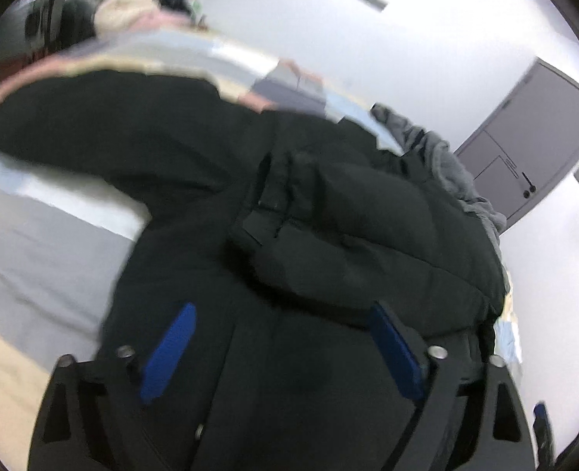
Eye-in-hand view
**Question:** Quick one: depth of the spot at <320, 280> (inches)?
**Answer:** About 7.2 in.

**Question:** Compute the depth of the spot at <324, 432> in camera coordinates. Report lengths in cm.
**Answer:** About 13.0 cm.

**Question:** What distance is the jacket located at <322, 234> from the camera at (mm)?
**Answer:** About 202 mm.

